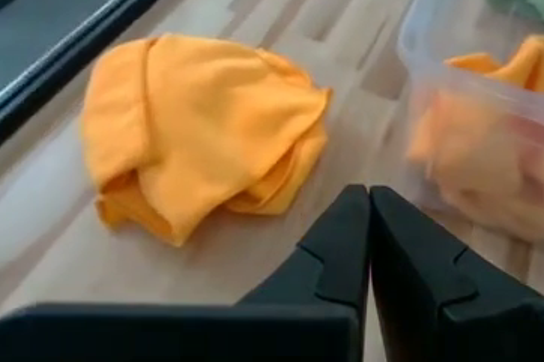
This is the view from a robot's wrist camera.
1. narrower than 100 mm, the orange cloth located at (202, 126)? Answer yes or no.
No.
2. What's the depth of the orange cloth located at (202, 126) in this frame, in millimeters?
356
